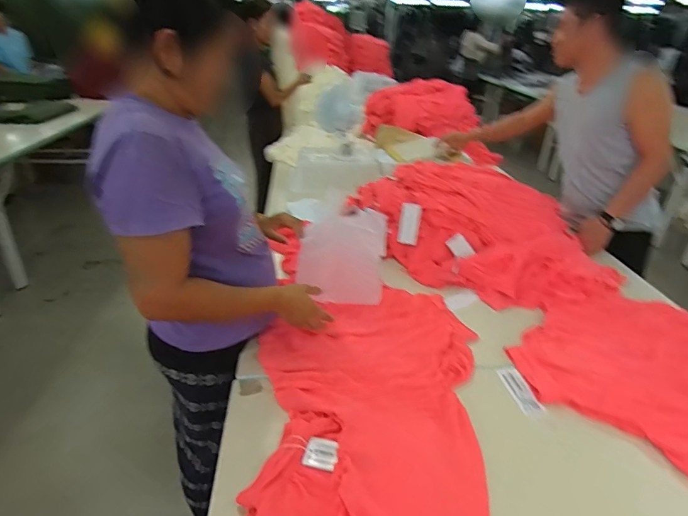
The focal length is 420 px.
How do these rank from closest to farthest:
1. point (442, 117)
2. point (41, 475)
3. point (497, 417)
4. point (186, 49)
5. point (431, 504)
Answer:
point (431, 504) < point (186, 49) < point (497, 417) < point (41, 475) < point (442, 117)

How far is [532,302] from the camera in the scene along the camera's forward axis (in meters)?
1.093

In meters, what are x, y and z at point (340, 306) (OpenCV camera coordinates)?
(-0.009, 0.119, 1.028)

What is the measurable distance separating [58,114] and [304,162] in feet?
4.311

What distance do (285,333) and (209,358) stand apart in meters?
0.170

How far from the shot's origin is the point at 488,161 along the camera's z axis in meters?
1.996

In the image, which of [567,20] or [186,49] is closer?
[186,49]

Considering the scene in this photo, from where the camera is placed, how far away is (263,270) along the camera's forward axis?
36.54 inches

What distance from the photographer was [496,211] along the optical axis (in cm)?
124.5

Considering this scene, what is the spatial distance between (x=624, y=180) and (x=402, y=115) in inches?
40.32

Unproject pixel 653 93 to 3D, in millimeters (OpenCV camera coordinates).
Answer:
(863, -459, 1169)

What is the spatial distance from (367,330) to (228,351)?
1.038ft

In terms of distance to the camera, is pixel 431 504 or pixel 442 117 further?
pixel 442 117

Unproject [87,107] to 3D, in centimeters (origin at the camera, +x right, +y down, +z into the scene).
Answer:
(-139.7, -82.0, 228.6)

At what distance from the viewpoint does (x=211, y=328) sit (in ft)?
2.919

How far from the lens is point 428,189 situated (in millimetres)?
1248

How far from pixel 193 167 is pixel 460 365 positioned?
0.670 meters

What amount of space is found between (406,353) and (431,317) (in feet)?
0.456

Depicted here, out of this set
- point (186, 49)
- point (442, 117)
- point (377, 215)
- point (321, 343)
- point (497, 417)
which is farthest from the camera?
point (442, 117)

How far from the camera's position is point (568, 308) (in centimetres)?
107.4

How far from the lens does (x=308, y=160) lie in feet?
6.053

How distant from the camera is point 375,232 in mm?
1024

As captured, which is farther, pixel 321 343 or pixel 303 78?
pixel 303 78
